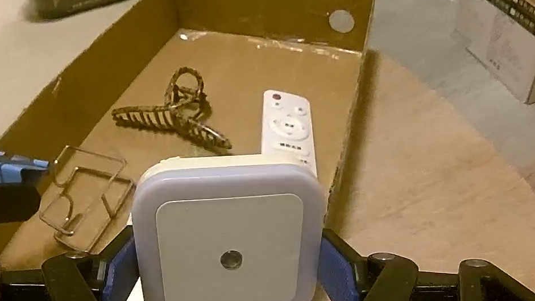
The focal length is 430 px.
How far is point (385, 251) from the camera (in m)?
0.24
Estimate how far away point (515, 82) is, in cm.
32.8
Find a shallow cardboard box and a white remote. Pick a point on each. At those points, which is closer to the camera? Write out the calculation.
Shallow cardboard box: at (251, 37), depth ≈ 42.9 cm
White remote: at (285, 114), depth ≈ 32.0 cm
Comparison: 32.0 < 42.9
Closer: white remote
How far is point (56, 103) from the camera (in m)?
0.30
